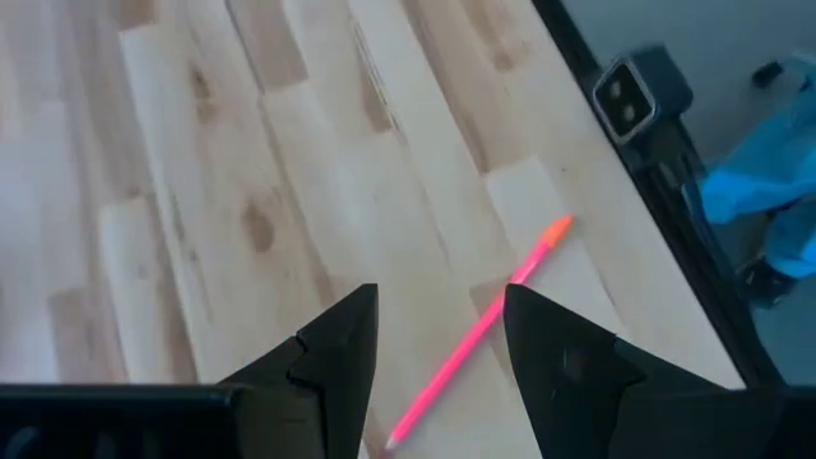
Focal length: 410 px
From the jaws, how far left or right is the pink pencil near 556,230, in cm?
8.5 cm right
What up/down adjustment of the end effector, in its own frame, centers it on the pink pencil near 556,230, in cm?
3.5 cm down
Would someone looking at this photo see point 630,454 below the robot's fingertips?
yes
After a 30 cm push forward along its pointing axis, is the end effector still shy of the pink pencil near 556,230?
no
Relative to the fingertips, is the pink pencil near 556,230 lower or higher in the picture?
higher
